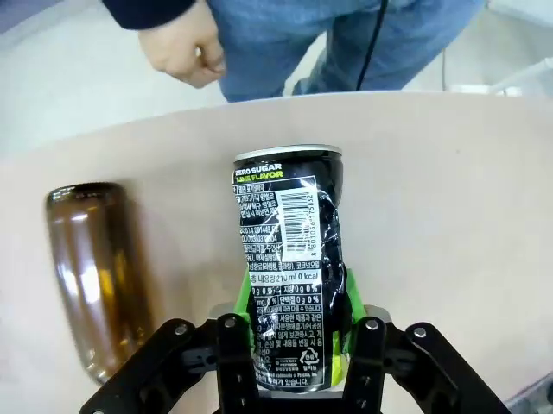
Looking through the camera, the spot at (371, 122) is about 0.20 m away.
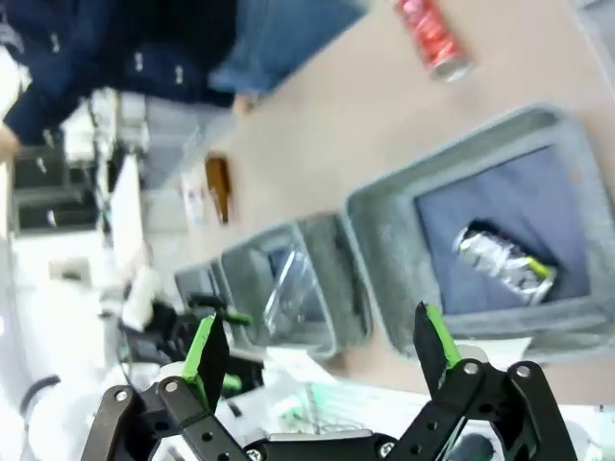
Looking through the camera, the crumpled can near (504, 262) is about 0.35 m away.
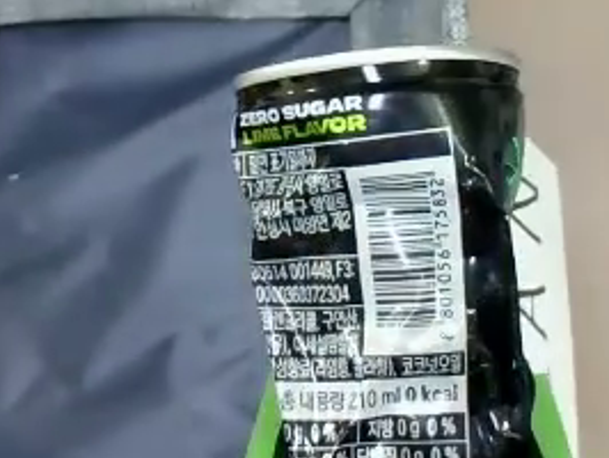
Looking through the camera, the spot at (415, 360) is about 0.13 m away.
